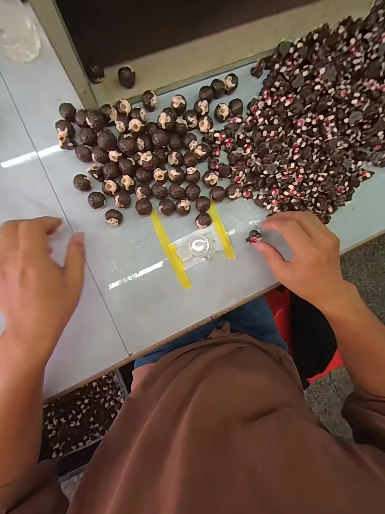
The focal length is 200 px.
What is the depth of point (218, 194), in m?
0.319
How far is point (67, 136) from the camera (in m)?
0.302
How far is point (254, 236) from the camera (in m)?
0.327
